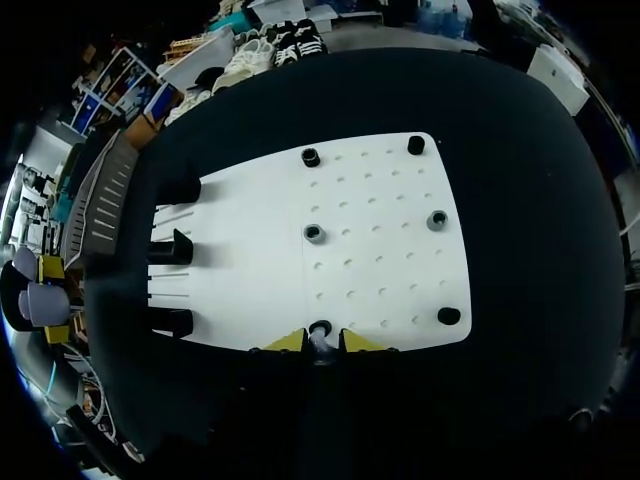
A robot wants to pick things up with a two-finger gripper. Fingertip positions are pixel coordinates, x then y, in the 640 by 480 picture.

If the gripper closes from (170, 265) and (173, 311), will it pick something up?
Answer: No

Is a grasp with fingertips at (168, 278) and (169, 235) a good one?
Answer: Yes

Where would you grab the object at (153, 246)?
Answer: [[176, 286], [179, 226]]

